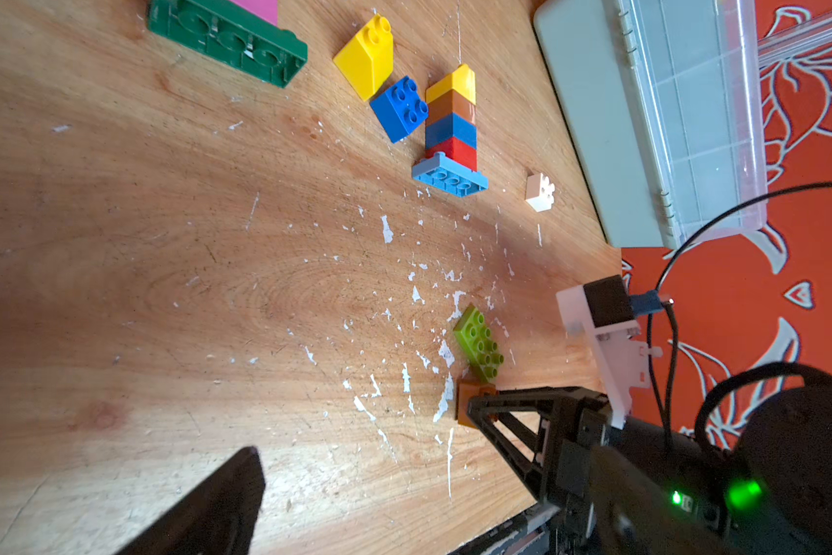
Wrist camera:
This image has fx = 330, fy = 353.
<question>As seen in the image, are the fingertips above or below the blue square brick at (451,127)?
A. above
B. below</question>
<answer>B.</answer>
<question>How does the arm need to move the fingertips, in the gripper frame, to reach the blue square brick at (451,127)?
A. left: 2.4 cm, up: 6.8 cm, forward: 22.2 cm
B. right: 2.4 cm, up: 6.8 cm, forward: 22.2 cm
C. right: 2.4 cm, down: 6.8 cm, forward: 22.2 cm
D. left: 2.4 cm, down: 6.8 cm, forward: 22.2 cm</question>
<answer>B.</answer>
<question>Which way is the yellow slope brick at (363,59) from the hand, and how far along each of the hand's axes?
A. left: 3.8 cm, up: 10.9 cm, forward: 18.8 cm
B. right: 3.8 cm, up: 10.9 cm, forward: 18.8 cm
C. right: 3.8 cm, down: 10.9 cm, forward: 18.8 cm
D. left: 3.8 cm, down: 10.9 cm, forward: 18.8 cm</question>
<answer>A.</answer>
